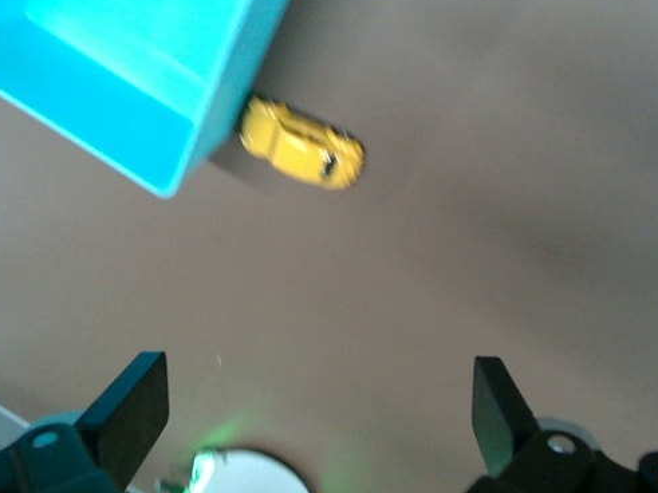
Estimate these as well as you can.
Q: need to line up on the yellow car seen at (315, 153), how much each way
(Unit: m) A rough figure will do.
A: left 0.02, then up 0.07
Q: I want to know how far the yellow car seen at (315, 153) is from the camera. (Unit: m) A rough figure will do. Number only.
A: 0.43
